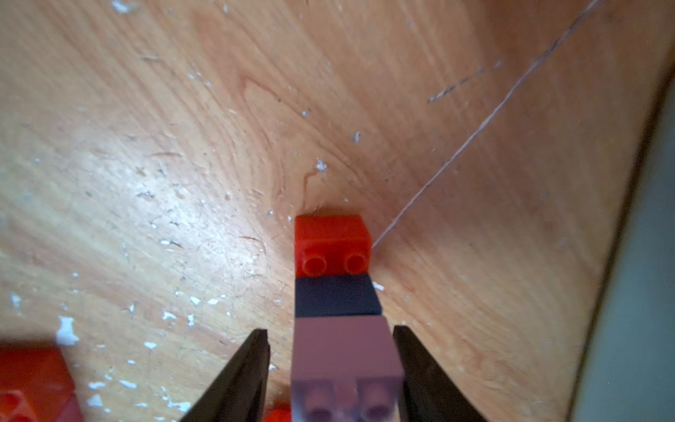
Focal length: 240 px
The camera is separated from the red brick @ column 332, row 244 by 89 mm.
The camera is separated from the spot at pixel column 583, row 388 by 194 mm.
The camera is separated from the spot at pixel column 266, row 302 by 125 mm.
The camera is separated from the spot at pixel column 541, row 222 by 128 mm.
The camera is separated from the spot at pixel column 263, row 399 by 94 mm.
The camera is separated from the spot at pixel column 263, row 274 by 118 mm.
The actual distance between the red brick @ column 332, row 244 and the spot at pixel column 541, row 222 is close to 120 mm.
